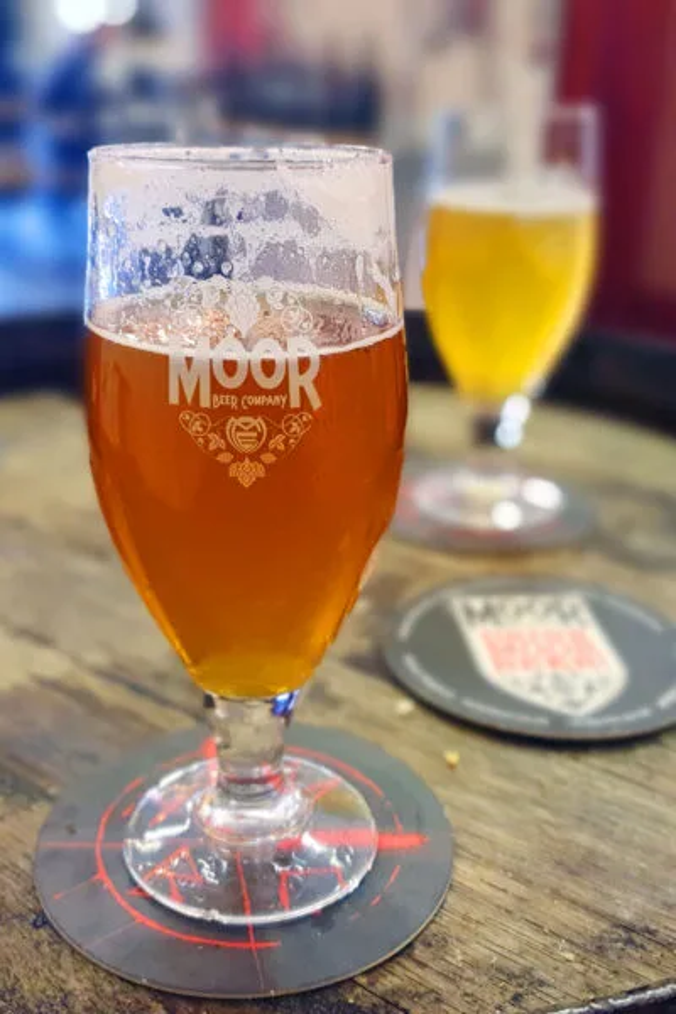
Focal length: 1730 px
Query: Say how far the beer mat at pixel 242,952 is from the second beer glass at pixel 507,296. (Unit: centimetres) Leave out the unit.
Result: 31.9
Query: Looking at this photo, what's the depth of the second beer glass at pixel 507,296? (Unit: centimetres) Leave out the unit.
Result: 63.7
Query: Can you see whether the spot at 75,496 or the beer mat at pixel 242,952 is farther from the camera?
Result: spot at 75,496
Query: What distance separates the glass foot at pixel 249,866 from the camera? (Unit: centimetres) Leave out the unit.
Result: 41.4
